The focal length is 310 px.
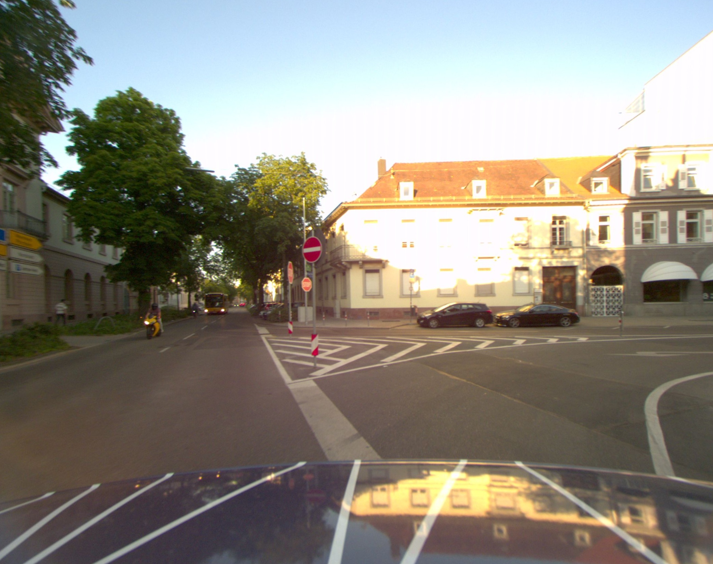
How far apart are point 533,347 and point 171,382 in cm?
1096

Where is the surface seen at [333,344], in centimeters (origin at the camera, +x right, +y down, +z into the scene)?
(-89, 243, 1197)

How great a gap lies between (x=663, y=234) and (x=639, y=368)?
21.2 m

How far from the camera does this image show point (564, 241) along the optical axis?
2289 cm

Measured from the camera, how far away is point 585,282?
22.2 m

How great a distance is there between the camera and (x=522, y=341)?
12161 mm

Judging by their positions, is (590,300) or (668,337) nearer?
(668,337)

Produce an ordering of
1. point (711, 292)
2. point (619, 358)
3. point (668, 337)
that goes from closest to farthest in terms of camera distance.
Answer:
point (619, 358) < point (668, 337) < point (711, 292)

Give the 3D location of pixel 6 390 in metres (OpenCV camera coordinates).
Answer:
(-7.29, 2.26, 6.42)

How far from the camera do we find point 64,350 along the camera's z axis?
37.8 feet

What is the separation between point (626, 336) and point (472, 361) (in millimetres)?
10012

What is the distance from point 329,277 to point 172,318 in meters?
15.2

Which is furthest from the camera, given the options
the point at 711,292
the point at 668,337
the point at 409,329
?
the point at 711,292

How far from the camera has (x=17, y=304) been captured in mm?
18052

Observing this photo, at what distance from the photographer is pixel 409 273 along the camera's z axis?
23.0 meters

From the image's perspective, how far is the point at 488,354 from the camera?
9.56 m

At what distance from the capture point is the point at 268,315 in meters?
26.2

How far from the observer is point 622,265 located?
2218cm

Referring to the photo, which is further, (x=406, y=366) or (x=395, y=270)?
(x=395, y=270)

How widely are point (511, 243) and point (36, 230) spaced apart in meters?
31.3

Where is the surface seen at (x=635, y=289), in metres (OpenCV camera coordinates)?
(19.73, 0.56, 22.02)

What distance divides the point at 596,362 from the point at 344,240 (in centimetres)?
1923

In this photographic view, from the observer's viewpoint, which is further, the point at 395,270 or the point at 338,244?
the point at 338,244
